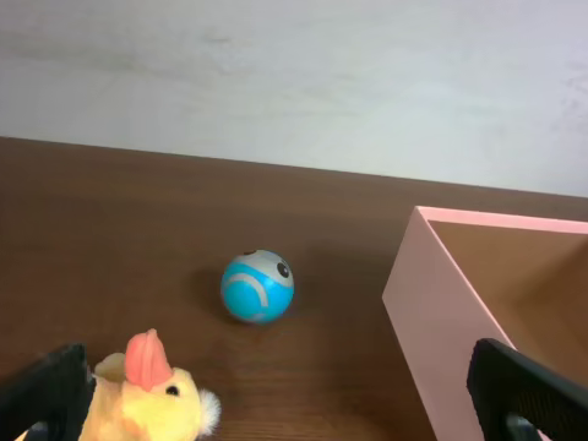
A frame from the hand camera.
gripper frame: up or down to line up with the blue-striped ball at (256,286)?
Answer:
down
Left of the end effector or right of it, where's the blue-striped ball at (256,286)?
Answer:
left
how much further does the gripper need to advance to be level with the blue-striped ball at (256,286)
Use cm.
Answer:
17.5
